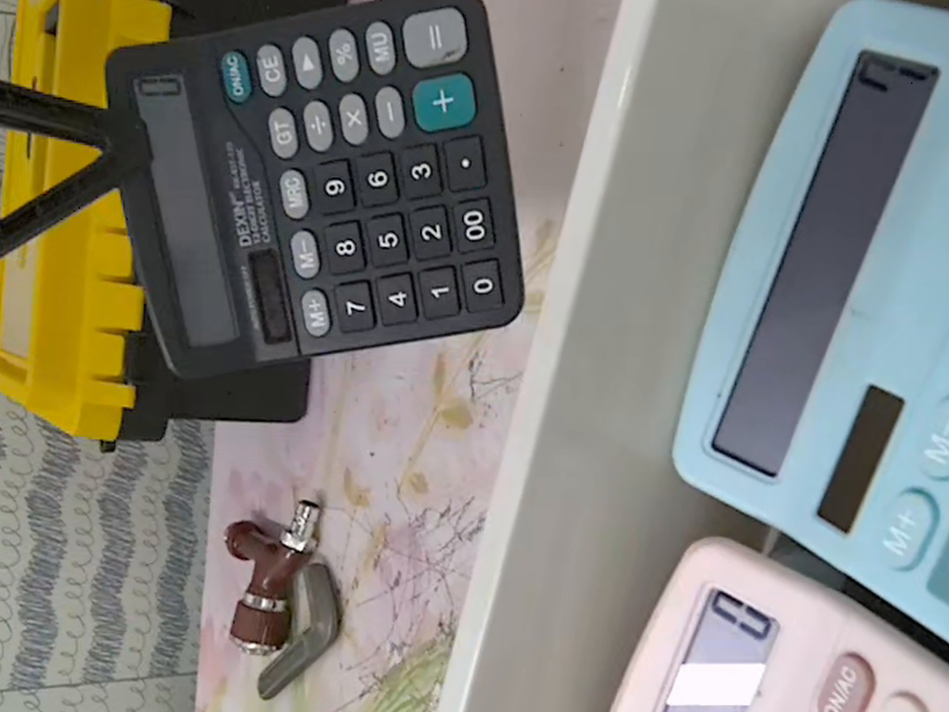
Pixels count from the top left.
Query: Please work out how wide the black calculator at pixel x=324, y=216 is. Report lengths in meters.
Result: 0.147 meters.
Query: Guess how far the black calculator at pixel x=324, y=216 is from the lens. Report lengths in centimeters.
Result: 35.1 centimeters.
